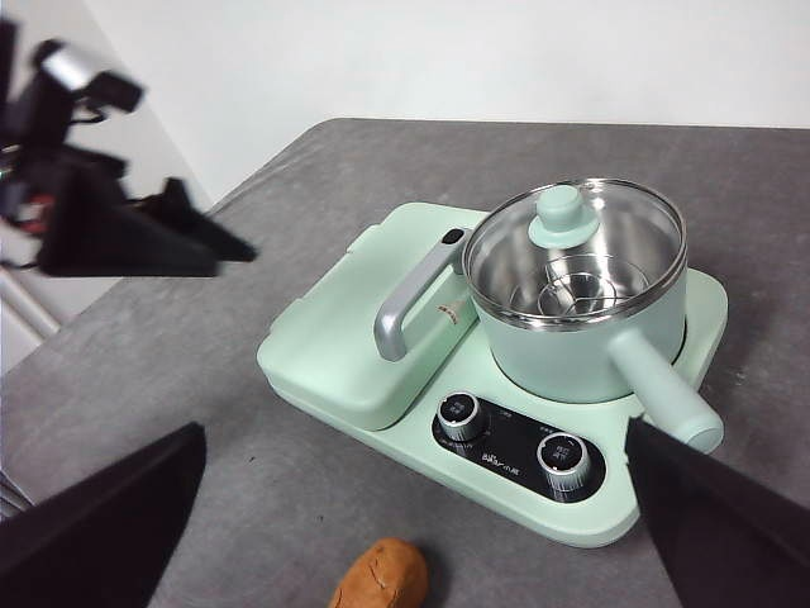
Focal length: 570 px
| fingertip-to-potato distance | 30.4 centimeters |
